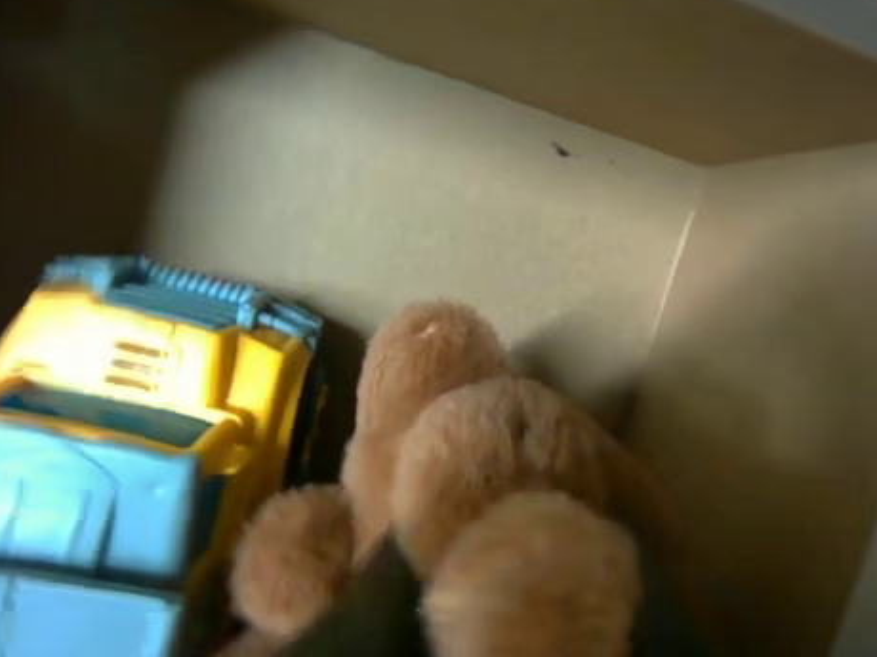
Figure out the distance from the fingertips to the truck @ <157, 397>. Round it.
8 centimetres
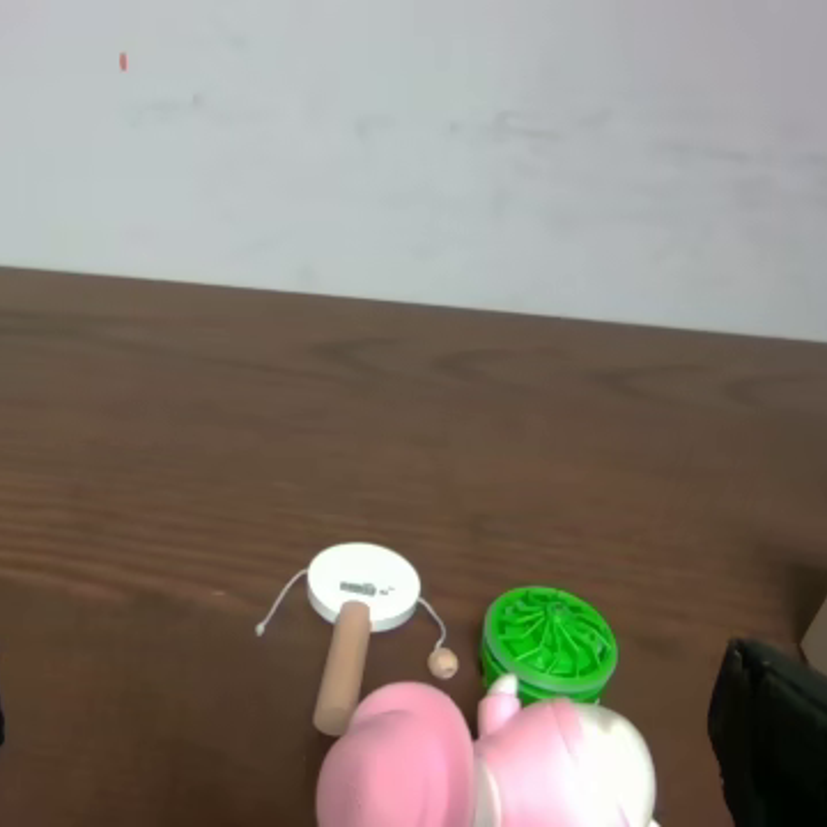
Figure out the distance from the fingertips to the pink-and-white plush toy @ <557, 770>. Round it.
16 centimetres
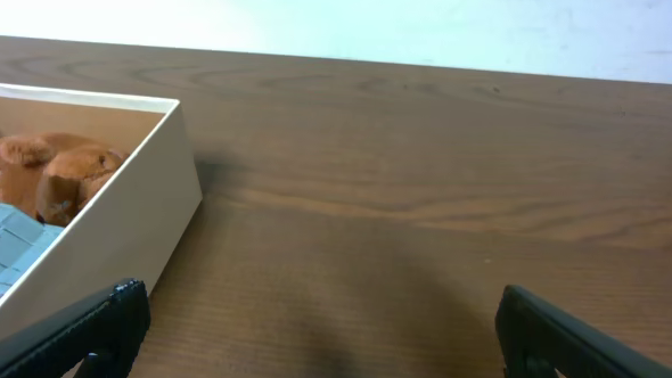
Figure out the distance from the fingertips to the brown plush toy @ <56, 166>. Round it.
23 centimetres
